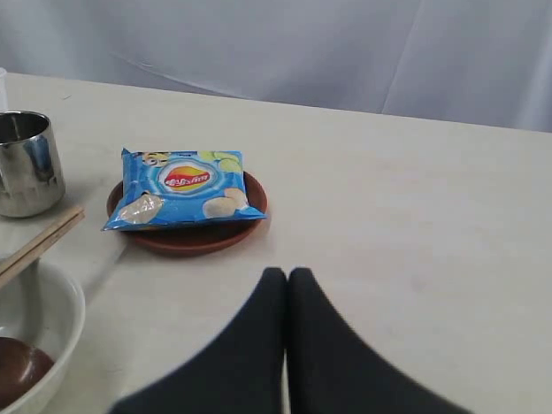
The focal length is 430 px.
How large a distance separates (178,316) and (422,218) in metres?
0.268

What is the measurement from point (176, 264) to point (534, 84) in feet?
2.506

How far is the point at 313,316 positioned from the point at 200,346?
0.792 feet

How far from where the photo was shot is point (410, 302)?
0.359 metres

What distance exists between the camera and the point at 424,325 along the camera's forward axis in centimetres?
34.1

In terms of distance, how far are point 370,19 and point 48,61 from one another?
66.0cm

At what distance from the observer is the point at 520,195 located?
510 millimetres

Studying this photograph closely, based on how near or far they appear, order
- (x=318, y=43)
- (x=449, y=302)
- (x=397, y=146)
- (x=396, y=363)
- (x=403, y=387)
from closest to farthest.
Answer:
(x=403, y=387) → (x=396, y=363) → (x=449, y=302) → (x=397, y=146) → (x=318, y=43)

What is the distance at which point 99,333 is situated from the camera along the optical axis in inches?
12.31

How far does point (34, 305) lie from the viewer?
29.4 centimetres

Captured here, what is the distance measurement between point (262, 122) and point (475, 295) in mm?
366

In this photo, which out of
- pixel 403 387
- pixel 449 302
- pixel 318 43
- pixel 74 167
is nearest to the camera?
pixel 403 387

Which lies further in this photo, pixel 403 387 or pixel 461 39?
pixel 461 39

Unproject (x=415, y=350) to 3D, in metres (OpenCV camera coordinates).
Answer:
(0.101, 0.104, 0.322)

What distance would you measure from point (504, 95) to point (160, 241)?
0.740 meters

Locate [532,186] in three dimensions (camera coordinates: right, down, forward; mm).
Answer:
(309, -25, 529)

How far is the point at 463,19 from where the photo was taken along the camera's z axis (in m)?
0.764

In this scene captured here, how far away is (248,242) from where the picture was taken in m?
0.403

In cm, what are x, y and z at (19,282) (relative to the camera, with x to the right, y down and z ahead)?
(-16.8, 5.0, 29.2)

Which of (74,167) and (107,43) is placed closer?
(74,167)

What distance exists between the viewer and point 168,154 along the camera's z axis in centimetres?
42.6

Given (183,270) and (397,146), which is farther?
(397,146)

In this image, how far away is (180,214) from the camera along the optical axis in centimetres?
36.5
